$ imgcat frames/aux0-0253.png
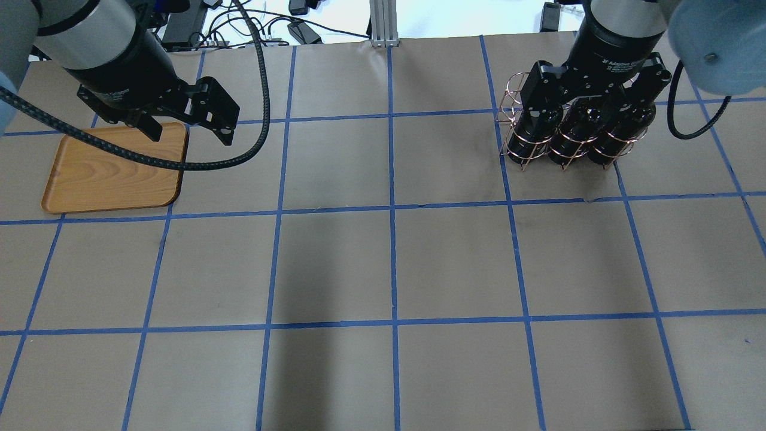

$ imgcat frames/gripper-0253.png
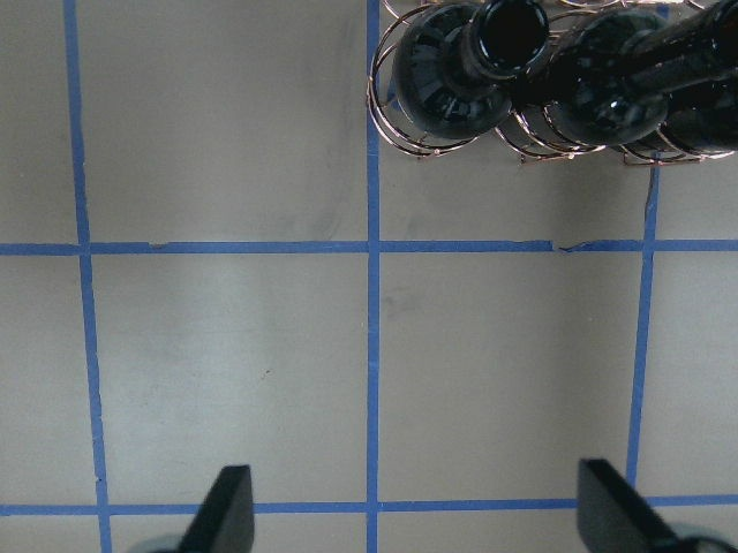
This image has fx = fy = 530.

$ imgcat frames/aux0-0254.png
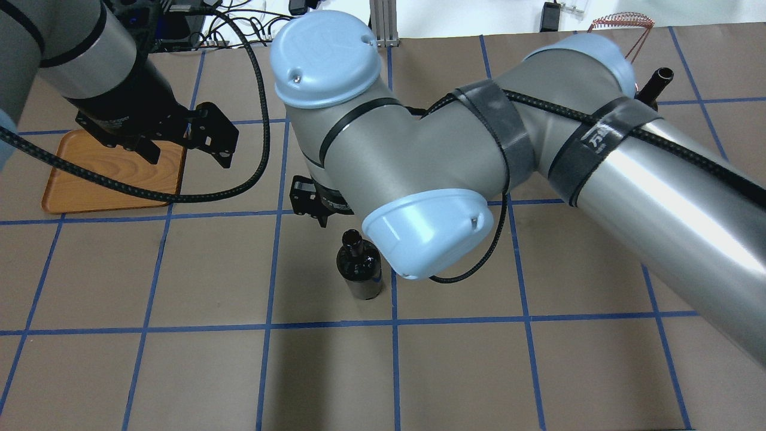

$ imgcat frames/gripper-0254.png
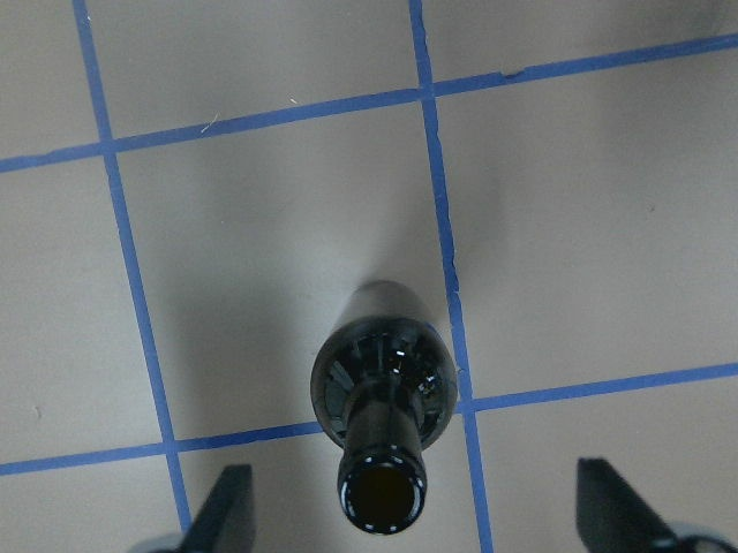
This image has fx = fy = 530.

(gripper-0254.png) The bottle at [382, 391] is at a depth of 8.8 in.
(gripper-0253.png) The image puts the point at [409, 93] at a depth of 11.3 in.
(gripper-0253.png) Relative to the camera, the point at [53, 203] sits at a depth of 17.6 in.
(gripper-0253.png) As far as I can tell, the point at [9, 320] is 18.1 in from the camera.
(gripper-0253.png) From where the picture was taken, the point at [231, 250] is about 17.9 in away.
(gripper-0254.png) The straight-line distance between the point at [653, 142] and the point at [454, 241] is 6.3 in.
